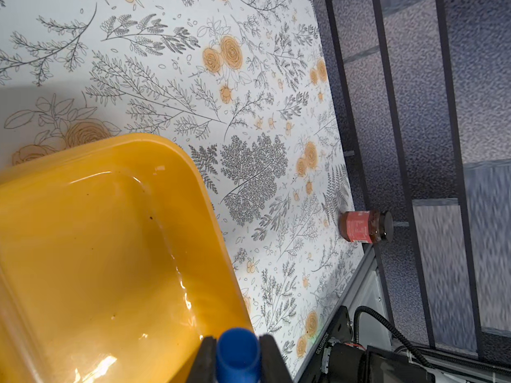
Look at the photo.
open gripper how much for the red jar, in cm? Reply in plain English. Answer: Approximately 5.6 cm.
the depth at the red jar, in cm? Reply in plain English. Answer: It's 50.4 cm away.
